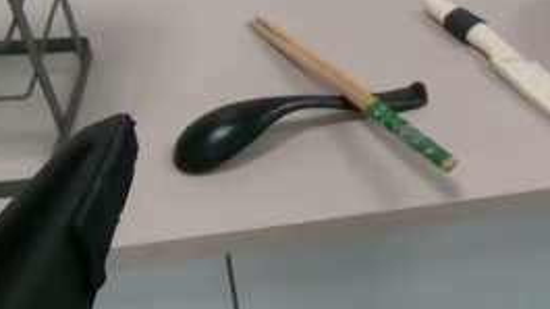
- What's the distance to the spot at [457, 278] from the camera position? Measure in centimetres.
- About 42.3 cm.
- How do the spot at [474, 17] and the spot at [3, 171] compare, which is closer to the camera?
- The spot at [3, 171].
- I'd like the distance from the camera to the spot at [243, 303]. Measure in centimetres.
- About 40.9 cm.
- Which has more distance from the camera: the spot at [426, 59] or the spot at [235, 177]?
- The spot at [426, 59].
- I want to know how far the spot at [133, 96] is from the camera. Measure in centimetres.
- About 45.5 cm.
